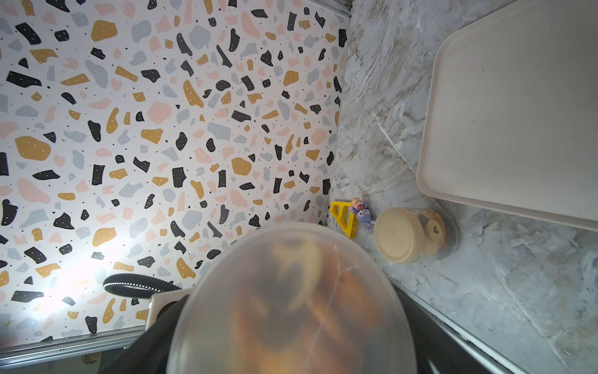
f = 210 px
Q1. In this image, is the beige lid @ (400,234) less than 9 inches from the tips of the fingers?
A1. no

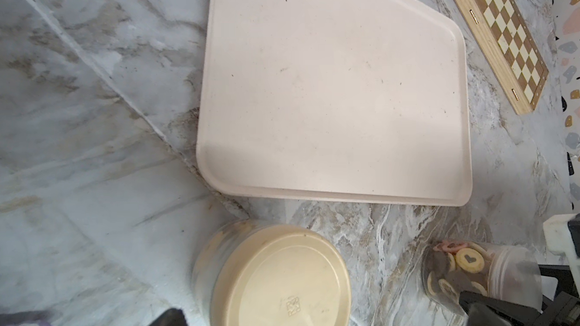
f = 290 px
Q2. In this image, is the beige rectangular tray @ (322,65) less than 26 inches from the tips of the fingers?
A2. yes

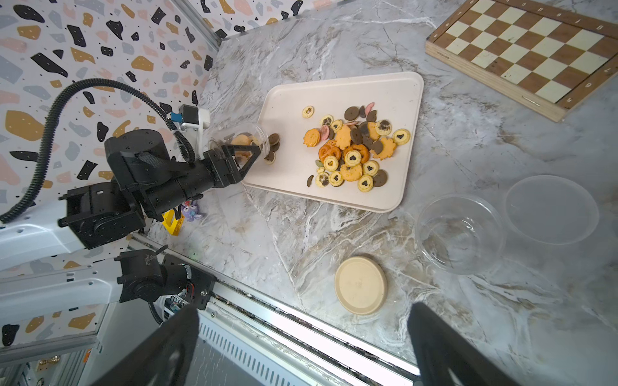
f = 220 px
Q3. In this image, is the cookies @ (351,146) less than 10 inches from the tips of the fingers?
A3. no

